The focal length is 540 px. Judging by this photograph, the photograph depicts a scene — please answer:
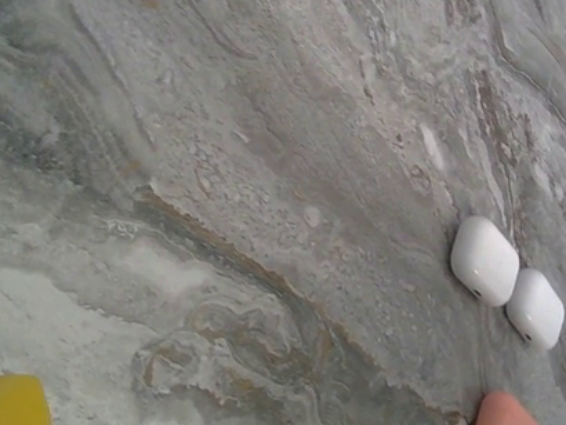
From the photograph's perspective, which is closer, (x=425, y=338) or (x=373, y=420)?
(x=373, y=420)

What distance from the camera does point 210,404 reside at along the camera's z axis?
0.720 ft

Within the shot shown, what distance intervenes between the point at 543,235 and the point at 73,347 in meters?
0.371

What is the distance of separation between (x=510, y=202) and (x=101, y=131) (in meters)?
0.308

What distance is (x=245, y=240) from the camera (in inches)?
9.28

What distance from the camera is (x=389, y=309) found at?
297 millimetres

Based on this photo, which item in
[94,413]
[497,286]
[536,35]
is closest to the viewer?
[94,413]

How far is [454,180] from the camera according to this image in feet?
1.146

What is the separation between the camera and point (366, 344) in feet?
0.928

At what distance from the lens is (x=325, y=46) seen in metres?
0.277

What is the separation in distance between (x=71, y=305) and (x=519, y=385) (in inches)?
12.94

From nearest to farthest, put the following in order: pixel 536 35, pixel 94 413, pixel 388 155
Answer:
1. pixel 94 413
2. pixel 388 155
3. pixel 536 35

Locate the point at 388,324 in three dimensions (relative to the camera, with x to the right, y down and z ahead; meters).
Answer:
(0.058, 0.061, 0.295)

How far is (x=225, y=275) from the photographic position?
0.228 metres

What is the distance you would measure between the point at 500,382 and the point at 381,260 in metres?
0.152

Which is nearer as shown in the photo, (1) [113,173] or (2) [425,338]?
(1) [113,173]

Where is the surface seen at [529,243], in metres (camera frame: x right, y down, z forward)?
(0.189, 0.024, 0.411)

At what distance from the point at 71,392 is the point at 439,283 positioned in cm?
22.2

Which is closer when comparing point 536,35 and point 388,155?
point 388,155

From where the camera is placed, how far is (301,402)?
0.822 ft

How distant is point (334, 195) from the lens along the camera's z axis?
0.275m

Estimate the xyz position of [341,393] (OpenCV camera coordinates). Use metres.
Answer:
(0.029, 0.089, 0.268)
